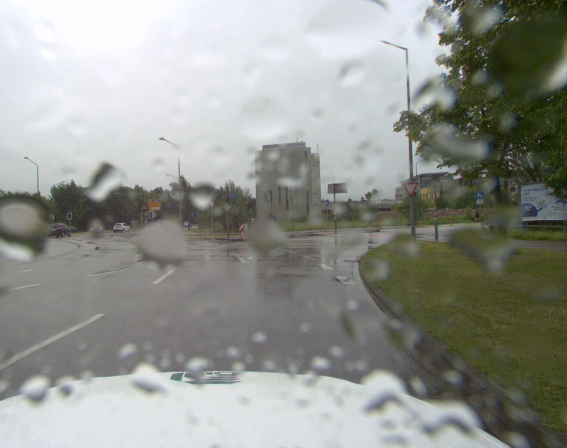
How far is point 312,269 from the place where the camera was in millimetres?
12073

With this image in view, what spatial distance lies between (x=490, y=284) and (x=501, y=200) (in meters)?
8.30

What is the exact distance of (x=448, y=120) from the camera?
51.1 ft

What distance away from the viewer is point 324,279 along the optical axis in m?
9.87

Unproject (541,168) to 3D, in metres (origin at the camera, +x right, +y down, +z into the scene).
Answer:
(5.09, -1.15, 9.83)

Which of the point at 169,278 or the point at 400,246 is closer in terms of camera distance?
the point at 169,278

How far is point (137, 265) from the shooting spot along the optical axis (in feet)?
39.9

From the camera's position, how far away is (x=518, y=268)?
499 inches

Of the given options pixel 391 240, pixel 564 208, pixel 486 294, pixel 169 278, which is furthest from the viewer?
pixel 564 208

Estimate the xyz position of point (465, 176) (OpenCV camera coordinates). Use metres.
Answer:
(5.68, -1.56, 15.20)

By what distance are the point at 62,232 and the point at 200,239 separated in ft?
68.5

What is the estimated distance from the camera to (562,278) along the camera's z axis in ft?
34.9

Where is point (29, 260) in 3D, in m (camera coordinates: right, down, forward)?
(-8.78, 1.28, 13.04)

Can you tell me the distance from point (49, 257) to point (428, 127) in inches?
597

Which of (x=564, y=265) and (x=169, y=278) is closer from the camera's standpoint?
(x=169, y=278)

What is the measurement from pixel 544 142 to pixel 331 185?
22.5m

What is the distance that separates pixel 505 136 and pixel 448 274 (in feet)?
24.3

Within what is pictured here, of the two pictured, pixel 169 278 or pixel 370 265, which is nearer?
pixel 169 278

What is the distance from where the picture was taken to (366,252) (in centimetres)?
1621

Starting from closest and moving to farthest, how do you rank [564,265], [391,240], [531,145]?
[564,265]
[531,145]
[391,240]

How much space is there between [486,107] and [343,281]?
863cm

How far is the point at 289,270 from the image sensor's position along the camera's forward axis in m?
11.6

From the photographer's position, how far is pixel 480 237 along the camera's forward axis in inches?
1138
